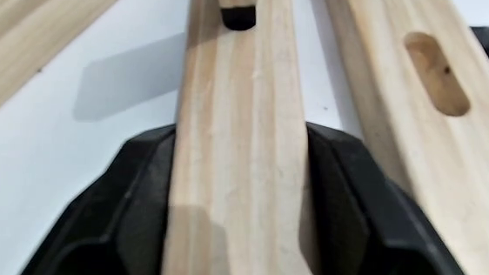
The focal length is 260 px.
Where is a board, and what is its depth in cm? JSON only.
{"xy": [432, 100], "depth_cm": 8.5}
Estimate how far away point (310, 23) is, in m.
0.117
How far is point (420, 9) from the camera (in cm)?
9.3
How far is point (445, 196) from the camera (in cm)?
6.7
